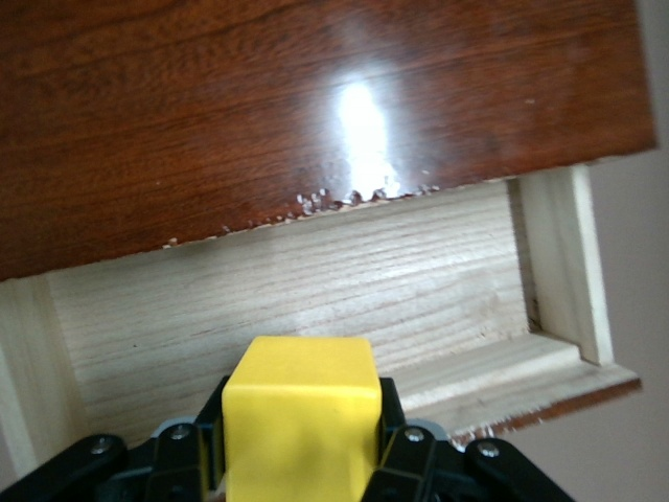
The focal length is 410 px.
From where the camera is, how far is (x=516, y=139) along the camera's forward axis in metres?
0.188

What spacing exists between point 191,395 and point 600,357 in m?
0.254

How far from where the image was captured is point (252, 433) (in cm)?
13.4

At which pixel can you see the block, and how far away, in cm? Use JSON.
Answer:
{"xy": [303, 414], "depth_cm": 13.5}

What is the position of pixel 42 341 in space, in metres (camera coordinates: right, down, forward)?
(-0.164, 0.049, 0.223)

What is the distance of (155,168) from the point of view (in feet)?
0.536

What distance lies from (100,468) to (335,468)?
72 millimetres

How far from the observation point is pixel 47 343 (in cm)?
22.7

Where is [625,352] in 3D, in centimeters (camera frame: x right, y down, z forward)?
(27.8, 9.7, 38.5)

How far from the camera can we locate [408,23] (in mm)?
178

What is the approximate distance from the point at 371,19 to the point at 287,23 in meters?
0.037

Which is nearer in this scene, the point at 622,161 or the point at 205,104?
the point at 205,104

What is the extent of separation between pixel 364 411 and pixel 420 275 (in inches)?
6.02

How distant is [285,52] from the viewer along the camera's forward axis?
0.560 feet

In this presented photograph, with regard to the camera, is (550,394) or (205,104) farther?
(550,394)

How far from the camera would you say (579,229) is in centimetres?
23.7

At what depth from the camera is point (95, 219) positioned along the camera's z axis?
16.1cm

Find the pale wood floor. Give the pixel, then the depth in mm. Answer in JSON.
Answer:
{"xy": [314, 299], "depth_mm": 265}
